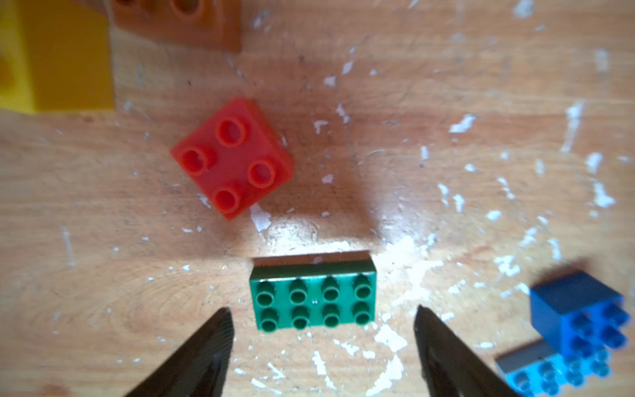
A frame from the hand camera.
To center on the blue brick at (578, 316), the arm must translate right.
